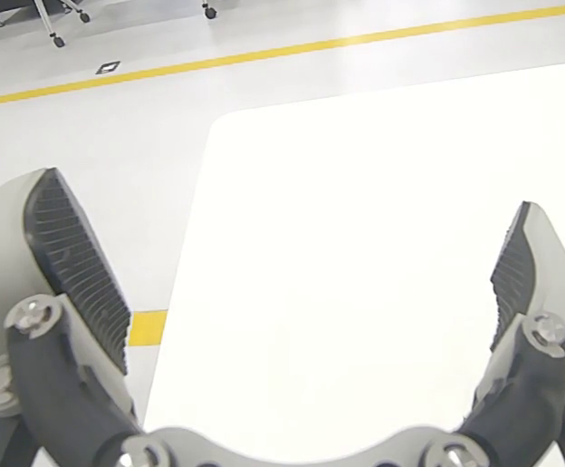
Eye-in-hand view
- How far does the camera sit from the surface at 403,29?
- about 204.0 cm
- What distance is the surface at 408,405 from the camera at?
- about 27.1 cm
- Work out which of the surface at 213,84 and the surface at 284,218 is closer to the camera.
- the surface at 284,218
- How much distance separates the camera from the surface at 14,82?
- about 255.7 cm
